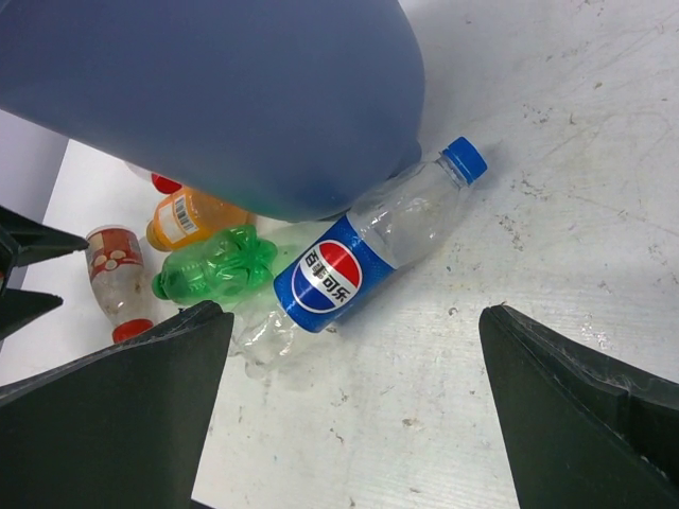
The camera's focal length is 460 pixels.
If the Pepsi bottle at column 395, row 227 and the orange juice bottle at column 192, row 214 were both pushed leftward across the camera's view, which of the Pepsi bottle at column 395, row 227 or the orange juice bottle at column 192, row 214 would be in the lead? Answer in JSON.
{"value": "the orange juice bottle"}
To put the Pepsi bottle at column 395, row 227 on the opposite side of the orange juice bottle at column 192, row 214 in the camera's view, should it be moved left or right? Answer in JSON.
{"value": "left"}
